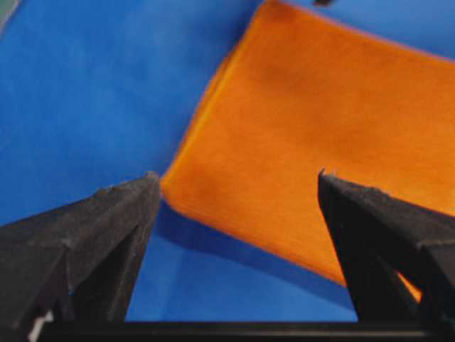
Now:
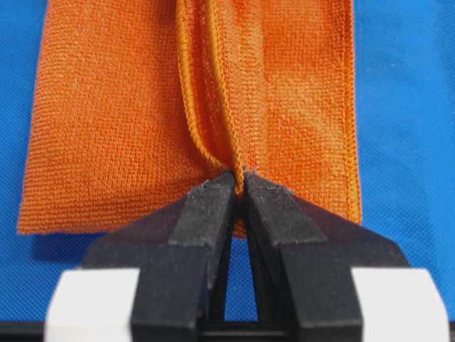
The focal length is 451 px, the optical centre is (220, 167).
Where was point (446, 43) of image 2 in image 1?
out of view
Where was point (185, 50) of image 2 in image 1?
out of view
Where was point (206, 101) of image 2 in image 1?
out of view
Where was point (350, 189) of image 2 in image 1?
out of view
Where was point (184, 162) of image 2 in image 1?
out of view
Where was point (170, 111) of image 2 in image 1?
out of view
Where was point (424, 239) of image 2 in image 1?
out of view
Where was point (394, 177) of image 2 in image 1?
out of view
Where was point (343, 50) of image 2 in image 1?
out of view
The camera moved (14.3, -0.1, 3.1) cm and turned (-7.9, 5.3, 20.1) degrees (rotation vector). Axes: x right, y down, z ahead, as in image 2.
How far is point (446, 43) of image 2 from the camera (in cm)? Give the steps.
Same point in image 1: out of view, so can't triangulate
Depth by eye ≈ 20.7 cm
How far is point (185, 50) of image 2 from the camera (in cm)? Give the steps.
Same point in image 1: out of view, so can't triangulate
Depth by eye ≈ 17.5 cm
